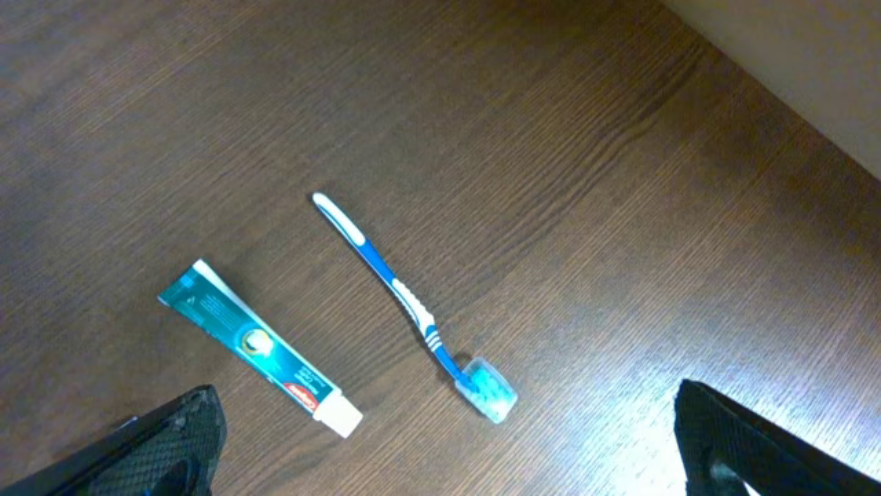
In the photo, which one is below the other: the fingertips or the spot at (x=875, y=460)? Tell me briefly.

In the photo, the spot at (x=875, y=460) is below the fingertips.

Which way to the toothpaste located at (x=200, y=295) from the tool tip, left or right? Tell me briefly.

Should be left.

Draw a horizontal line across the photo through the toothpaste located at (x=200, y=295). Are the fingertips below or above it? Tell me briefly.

In the photo, the fingertips are below the toothpaste located at (x=200, y=295).

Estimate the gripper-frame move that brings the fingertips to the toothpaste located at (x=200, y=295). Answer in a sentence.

You'd move 0.15 m to the left, 0.07 m down and 0.17 m forward.

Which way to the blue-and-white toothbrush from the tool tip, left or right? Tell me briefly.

Should be right.

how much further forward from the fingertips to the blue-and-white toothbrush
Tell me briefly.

I'd say 0.14 m.

